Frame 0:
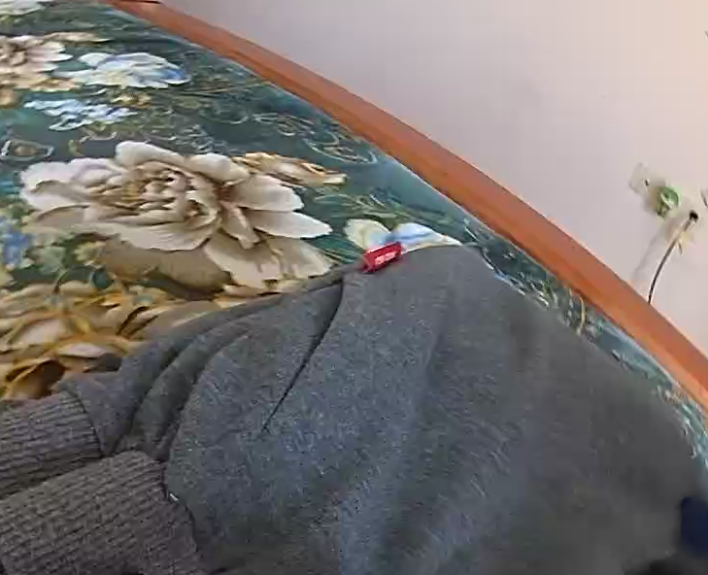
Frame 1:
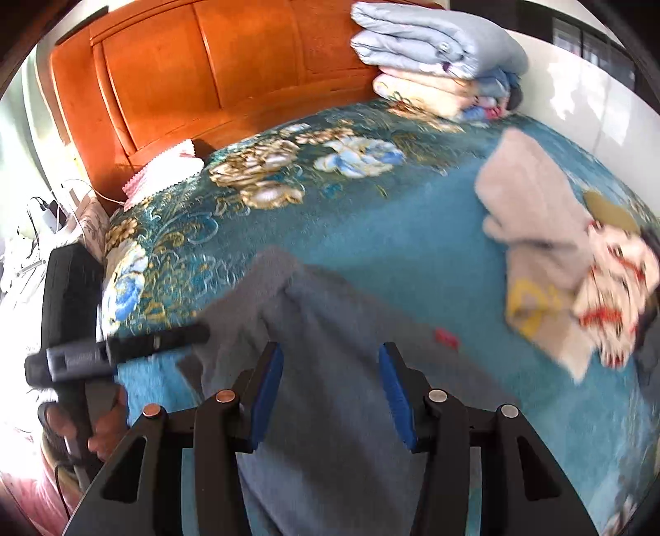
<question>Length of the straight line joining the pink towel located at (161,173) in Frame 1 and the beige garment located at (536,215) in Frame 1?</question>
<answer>About 74.7 cm.</answer>
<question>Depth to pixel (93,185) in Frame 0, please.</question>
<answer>Roughly 51.7 cm.</answer>
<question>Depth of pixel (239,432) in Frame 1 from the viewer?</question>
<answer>Roughly 6.1 cm from the viewpoint.</answer>
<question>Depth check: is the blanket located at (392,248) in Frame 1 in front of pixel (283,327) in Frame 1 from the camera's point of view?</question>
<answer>No.</answer>
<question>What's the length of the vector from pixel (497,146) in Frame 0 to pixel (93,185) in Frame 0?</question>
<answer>It comes to 160.9 cm.</answer>
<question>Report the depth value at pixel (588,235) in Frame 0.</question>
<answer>Depth: 176.5 cm.</answer>
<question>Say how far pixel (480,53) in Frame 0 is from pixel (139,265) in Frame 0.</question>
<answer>Around 173.2 cm, point to point.</answer>
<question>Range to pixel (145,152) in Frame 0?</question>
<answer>About 60.3 cm.</answer>
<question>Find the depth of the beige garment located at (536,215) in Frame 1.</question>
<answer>It's 23.8 cm away.</answer>
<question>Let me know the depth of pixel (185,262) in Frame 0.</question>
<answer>I'd say 46.8 cm.</answer>
